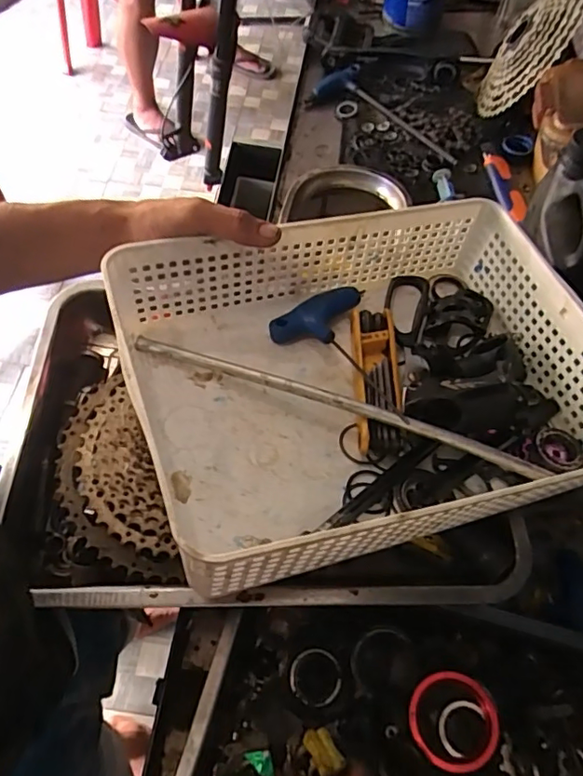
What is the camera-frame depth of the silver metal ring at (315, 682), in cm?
41.6
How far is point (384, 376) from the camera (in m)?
0.408
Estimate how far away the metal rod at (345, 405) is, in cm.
39.9
